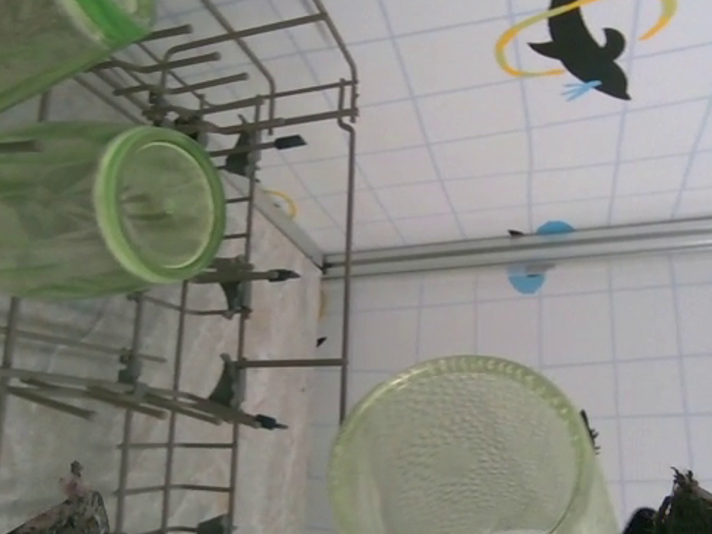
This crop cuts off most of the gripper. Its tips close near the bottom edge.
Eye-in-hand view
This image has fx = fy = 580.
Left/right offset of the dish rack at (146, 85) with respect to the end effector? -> Left 16.5 cm
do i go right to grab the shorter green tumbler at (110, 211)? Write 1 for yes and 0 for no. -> 0
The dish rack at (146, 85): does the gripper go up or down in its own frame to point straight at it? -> Up
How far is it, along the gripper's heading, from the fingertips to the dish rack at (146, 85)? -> About 36.3 cm
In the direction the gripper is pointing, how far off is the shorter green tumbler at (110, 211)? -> About 13.8 cm
